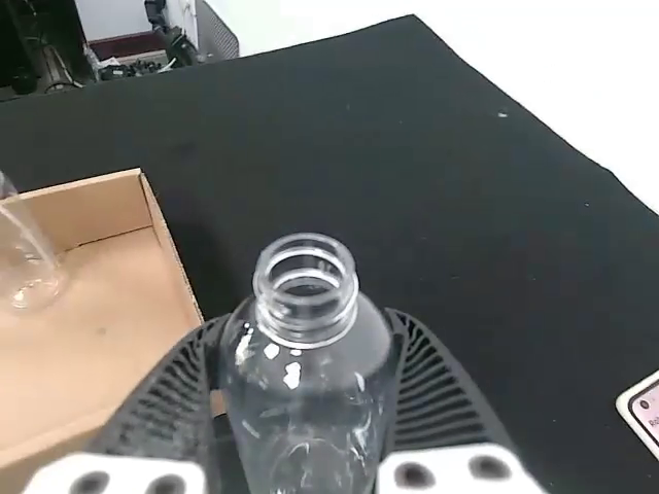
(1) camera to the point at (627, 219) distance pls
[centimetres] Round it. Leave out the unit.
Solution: 34
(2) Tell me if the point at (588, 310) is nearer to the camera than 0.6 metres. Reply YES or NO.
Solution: YES
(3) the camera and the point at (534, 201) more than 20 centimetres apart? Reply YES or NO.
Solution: YES
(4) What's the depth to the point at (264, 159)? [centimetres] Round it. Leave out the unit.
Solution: 35
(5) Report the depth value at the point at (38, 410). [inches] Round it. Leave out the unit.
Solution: 9
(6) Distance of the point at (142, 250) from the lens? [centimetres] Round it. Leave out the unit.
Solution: 30
